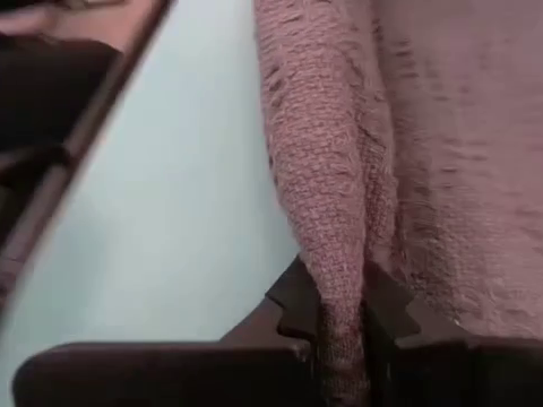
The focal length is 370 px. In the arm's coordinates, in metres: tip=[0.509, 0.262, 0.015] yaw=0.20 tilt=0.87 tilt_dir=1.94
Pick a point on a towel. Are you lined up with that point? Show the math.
Towel: pixel (342, 311)
Going straight down, the gripper lands at: (322, 267)
Offset right in the image: about 0.005 m
Offset up in the image: about -0.018 m
Image right, in the arm's axes = (cos(yaw), sin(yaw)) = (cos(0.20), sin(0.20)) = (0.980, 0.199)
Image up, in the arm's axes = (-sin(yaw), cos(yaw)) = (-0.199, 0.980)
Move = offset right * image right + offset up * image up = 0.005 * (0.980, 0.199) + (-0.018) * (-0.199, 0.980) = (0.008, -0.017) m
Target = tip + move = (0.509, 0.262) + (0.008, -0.017) = (0.517, 0.245) m
Length of the move = sqrt(0.008^2 + (-0.017)^2) = 0.019 m
Lined up (within 0.02 m)? 0.019 < 0.02, so yes
